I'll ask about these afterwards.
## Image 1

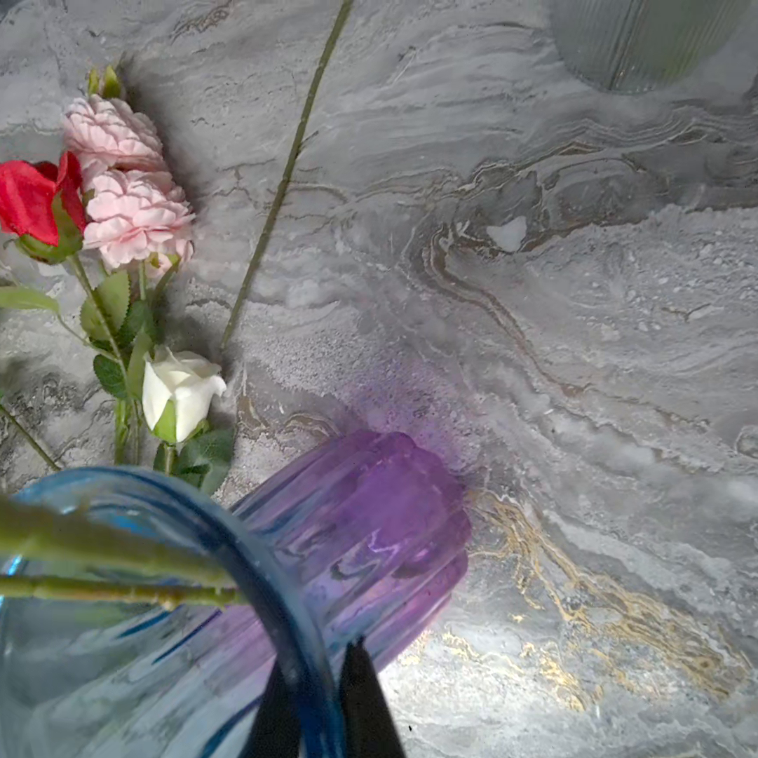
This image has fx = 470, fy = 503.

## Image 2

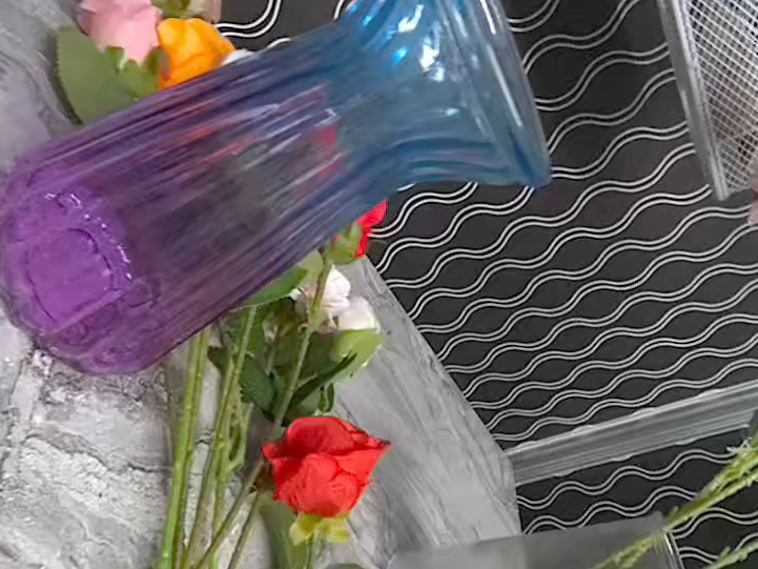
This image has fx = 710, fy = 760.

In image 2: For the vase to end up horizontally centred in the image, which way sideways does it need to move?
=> right
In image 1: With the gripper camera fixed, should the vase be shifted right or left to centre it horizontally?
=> right
